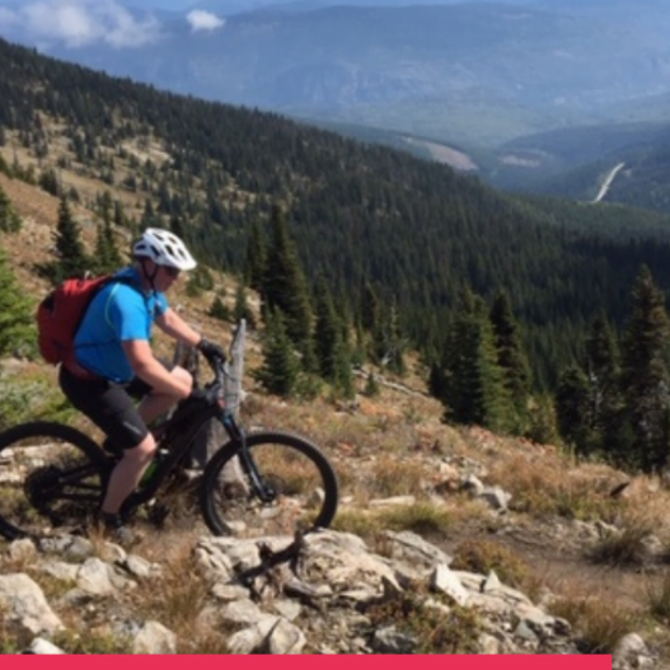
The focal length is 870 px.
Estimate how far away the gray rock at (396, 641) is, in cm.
600.4
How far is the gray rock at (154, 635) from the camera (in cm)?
560.5
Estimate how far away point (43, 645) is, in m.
5.152
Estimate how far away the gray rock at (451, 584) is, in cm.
663.7
